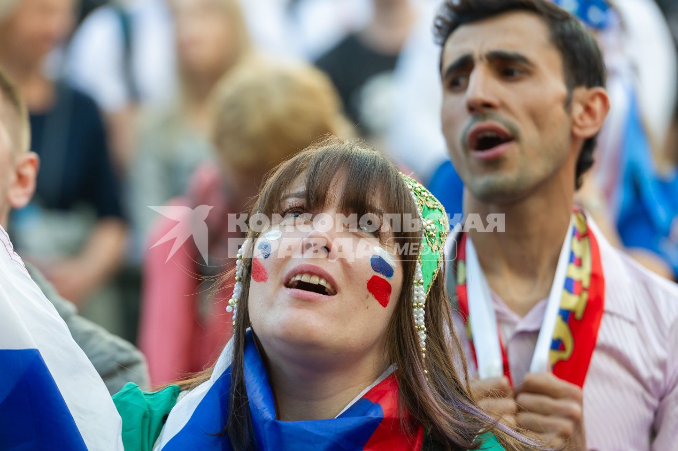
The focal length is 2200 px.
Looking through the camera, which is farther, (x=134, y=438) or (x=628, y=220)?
(x=628, y=220)

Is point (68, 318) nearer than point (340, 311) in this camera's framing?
No

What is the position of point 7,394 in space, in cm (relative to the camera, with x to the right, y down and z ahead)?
(-74, 38, 492)

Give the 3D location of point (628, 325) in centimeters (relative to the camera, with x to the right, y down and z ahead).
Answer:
(82, 28, 620)

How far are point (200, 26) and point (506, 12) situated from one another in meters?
5.46

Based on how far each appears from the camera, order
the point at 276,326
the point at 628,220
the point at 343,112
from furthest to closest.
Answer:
the point at 343,112 > the point at 628,220 > the point at 276,326

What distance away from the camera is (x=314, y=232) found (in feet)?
16.9

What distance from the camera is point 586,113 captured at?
668cm

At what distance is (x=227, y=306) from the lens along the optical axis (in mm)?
5568

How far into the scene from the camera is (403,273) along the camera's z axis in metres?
5.46

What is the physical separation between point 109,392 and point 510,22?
5.84 ft

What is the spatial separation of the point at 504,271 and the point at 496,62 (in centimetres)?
62

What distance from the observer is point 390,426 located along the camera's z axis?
510 cm

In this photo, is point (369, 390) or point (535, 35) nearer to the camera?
point (369, 390)

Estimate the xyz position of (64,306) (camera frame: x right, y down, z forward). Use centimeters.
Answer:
(-80, 24, 640)

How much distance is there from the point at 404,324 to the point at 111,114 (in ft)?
24.3

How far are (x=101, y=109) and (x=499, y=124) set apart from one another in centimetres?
582

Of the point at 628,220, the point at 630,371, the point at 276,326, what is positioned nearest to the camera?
the point at 276,326

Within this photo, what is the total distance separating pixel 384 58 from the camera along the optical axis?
12124 millimetres

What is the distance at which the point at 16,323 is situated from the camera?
16.4 feet

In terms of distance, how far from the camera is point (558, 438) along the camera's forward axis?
18.2ft

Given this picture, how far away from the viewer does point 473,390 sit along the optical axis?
18.6 ft

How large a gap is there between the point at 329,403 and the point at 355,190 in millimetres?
519
